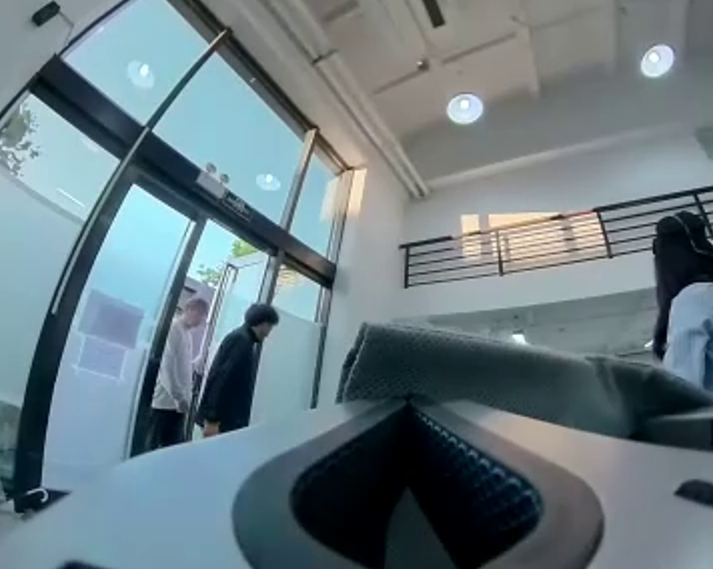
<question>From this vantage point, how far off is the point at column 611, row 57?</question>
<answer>approximately 10.2 feet</answer>
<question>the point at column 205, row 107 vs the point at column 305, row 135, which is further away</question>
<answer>the point at column 305, row 135</answer>
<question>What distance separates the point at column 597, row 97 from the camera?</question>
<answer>approximately 12.1 feet</answer>
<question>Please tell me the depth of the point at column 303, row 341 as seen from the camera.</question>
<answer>approximately 11.2 feet</answer>
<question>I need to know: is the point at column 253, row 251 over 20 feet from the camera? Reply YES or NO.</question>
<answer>NO</answer>
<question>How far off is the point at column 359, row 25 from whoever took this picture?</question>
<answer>approximately 11.5 feet</answer>
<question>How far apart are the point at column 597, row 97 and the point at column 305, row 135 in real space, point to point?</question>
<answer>approximately 16.7 feet</answer>
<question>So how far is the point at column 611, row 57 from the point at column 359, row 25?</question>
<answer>approximately 14.1 feet</answer>
